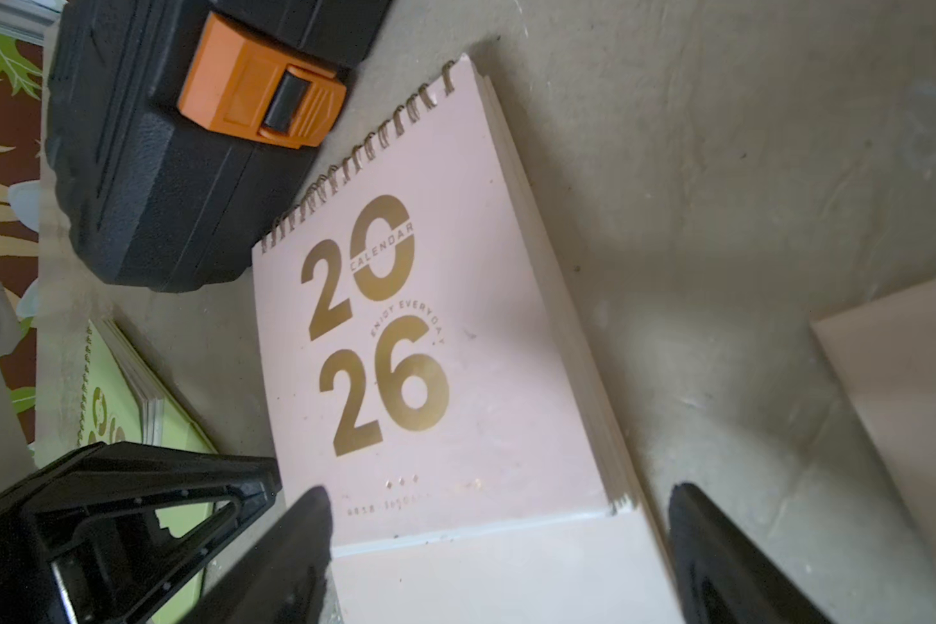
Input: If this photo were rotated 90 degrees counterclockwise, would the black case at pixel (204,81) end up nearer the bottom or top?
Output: Bottom
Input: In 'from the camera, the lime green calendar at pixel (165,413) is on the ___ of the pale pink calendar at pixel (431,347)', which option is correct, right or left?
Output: Left
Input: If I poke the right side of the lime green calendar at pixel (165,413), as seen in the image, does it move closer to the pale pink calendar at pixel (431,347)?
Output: No
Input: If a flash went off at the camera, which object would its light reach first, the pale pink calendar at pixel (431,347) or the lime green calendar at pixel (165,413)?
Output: The pale pink calendar
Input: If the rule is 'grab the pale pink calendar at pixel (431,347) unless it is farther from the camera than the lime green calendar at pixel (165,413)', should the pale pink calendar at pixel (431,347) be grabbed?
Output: Yes
